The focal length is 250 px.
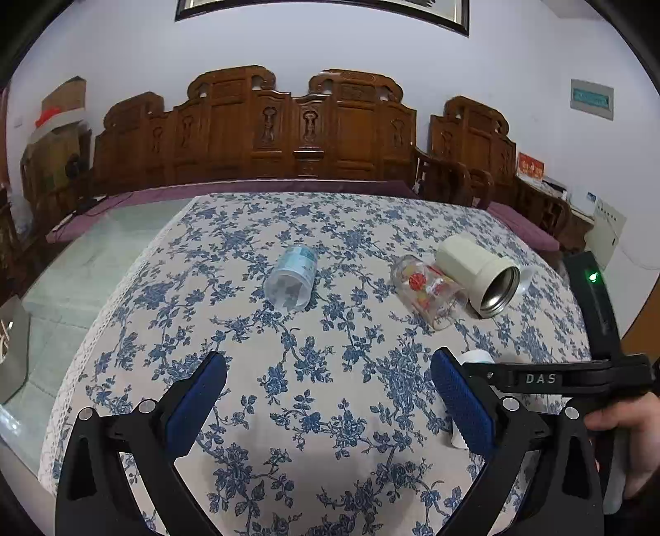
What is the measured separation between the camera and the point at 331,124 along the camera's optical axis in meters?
1.18

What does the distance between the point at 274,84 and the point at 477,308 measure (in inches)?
56.63

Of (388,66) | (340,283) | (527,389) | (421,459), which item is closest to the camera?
(527,389)

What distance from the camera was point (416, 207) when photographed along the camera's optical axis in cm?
69.6

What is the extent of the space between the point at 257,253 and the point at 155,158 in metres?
1.35

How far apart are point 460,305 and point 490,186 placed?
2.471 feet

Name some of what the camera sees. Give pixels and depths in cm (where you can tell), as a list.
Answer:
- bench (302, 148): 122.1 cm
- small green sign (592, 99)
- carved wooden settee (289, 132): 118.0 cm

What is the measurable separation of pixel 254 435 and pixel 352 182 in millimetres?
1248

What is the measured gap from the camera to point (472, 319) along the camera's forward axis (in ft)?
1.09

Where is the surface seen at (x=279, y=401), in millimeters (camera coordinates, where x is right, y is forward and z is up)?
(-49, 221, -117)

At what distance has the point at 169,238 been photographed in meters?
0.46

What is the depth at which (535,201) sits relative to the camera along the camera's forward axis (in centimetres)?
114.1

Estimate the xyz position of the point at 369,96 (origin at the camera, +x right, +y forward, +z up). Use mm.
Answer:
(221, 1118, 1016)

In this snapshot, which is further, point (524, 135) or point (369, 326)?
point (524, 135)

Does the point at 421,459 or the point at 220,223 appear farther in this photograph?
the point at 220,223

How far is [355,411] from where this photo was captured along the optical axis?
0.22m

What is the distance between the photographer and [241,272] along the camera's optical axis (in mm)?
382

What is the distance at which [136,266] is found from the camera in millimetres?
371
